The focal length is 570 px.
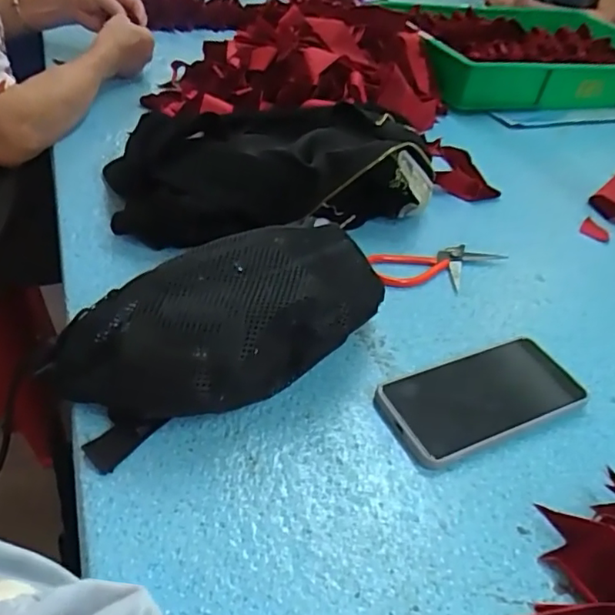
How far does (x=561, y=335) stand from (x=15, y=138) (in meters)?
0.59

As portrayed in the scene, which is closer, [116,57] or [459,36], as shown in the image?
[116,57]

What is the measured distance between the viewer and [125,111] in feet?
2.50

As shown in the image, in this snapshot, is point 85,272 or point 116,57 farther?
point 116,57

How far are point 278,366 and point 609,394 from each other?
28.7 cm

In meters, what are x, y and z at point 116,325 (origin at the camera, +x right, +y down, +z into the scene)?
(-0.129, 0.012, 0.384)

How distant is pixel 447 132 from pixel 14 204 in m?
0.60

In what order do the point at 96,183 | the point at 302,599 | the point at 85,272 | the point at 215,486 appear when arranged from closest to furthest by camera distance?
the point at 302,599 → the point at 215,486 → the point at 85,272 → the point at 96,183

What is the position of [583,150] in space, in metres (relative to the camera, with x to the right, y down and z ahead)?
(0.411, -0.235, 0.856)

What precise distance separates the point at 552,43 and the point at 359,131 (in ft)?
2.28

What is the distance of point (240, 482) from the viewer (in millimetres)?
379

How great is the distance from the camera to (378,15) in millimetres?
898

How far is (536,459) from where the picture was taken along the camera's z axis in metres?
0.42

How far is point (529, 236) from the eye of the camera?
651 millimetres

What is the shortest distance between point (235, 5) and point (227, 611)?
108.1 cm

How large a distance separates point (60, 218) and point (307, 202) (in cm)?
24.6

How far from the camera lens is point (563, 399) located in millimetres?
453

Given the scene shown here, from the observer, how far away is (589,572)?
1.150 ft

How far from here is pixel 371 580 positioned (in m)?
0.34

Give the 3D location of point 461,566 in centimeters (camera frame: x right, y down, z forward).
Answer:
(9.4, 15.9, 35.5)

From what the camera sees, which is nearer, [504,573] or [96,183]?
[504,573]

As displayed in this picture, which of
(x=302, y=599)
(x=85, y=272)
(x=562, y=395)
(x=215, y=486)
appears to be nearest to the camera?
(x=302, y=599)

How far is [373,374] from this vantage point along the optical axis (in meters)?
0.47
